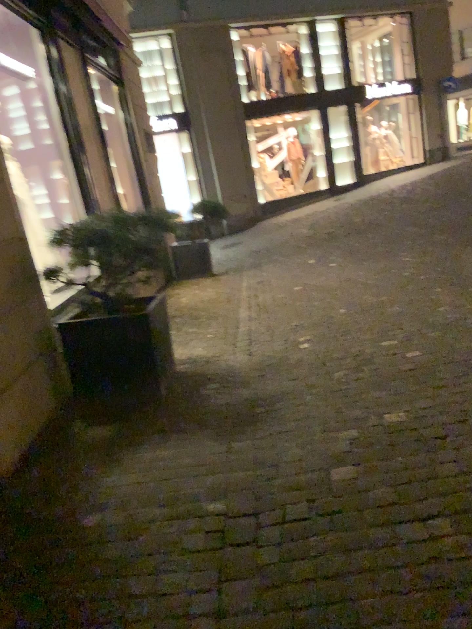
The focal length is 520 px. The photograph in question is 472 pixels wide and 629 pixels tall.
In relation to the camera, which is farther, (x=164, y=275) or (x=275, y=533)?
(x=164, y=275)

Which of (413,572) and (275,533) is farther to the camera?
(275,533)

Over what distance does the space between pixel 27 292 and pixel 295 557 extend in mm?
2279

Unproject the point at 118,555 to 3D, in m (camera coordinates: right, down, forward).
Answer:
(-0.44, 0.92, 1.95)

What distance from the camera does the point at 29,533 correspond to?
7.19ft

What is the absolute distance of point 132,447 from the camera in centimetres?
283

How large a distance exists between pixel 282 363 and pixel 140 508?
5.70 ft

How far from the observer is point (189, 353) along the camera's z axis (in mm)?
4371

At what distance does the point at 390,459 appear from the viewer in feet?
7.25

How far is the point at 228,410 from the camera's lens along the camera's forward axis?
3131 mm

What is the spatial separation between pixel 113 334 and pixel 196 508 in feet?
4.96

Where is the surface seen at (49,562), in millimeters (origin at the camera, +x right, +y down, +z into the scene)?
(-706, 970, 1988)

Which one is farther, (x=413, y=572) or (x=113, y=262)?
(x=113, y=262)

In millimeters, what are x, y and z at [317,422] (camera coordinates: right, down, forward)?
(427, 598, 2717)

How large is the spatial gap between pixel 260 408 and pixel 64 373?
1373mm

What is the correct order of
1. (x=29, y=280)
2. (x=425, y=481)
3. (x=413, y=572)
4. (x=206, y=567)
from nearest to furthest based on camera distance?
1. (x=413, y=572)
2. (x=206, y=567)
3. (x=425, y=481)
4. (x=29, y=280)

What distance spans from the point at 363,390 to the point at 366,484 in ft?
3.02

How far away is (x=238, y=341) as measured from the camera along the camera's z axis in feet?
14.7

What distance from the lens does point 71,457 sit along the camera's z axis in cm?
282

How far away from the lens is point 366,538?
1.78 meters

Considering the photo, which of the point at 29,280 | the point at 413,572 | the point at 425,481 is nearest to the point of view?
the point at 413,572

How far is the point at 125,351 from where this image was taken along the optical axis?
3402 millimetres

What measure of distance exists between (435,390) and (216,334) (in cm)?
244
